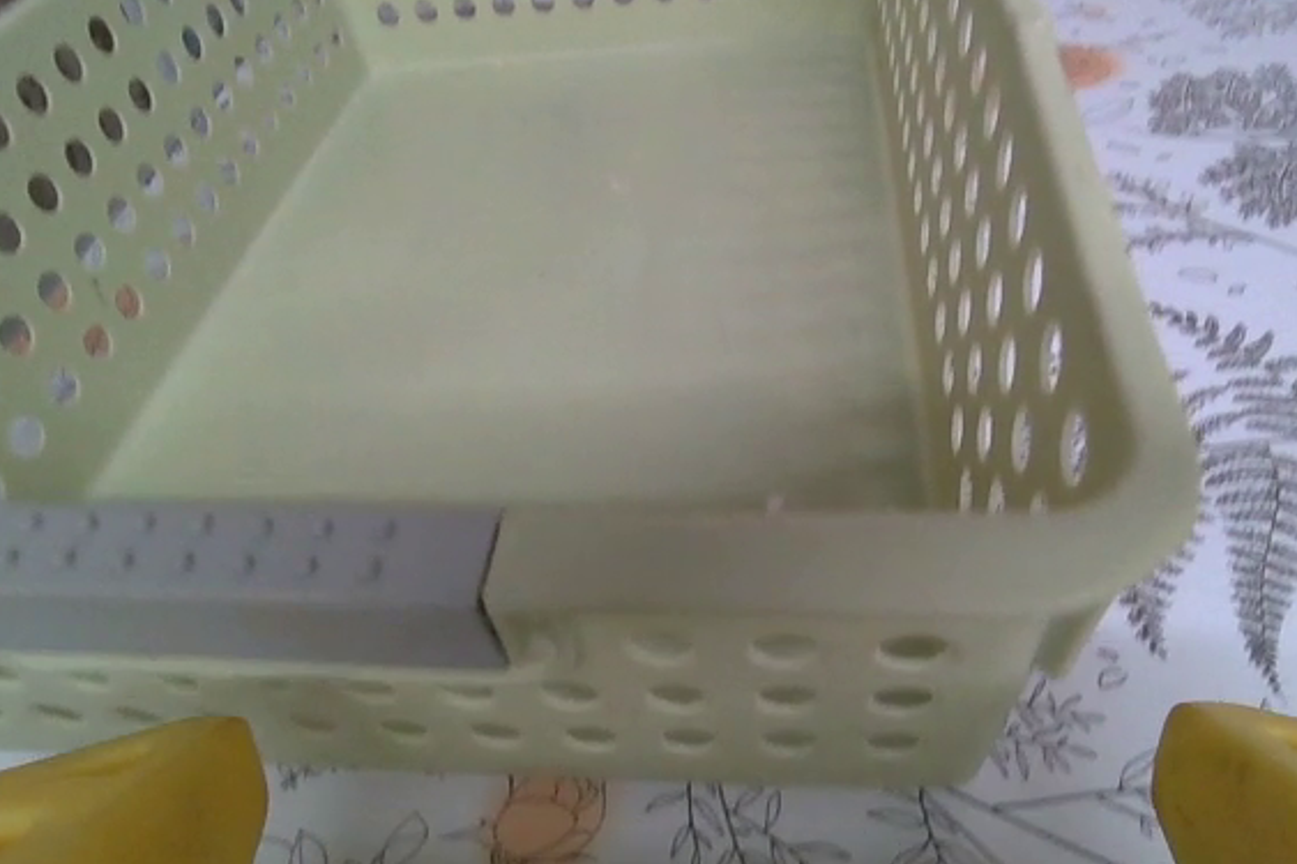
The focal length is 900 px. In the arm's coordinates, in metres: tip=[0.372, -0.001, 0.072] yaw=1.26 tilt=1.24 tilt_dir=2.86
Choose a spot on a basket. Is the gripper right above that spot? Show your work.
Basket: at (579, 339)
Spot straight below the gripper: (704, 751)
Error right in the image ≈ -0.035 m
Error up in the image ≈ 0.134 m
Image right, in the arm's axes = (cos(yaw), sin(yaw)) = (cos(1.26), sin(1.26)) = (0.306, 0.952)
Image up, in the arm's axes = (-sin(yaw), cos(yaw)) = (-0.952, 0.306)
Move = error right * image right + error up * image up = -0.035 * (0.306, 0.952) + 0.134 * (-0.952, 0.306) = (-0.138, 0.008) m
Goal = tip + move = (0.372, -0.001) + (-0.138, 0.008) = (0.234, 0.007) m
Distance to move = sqrt((-0.138)^2 + 0.008^2) = 0.138 m
Lined up (within 0.02 m)? 0.138 >= 0.02, so no
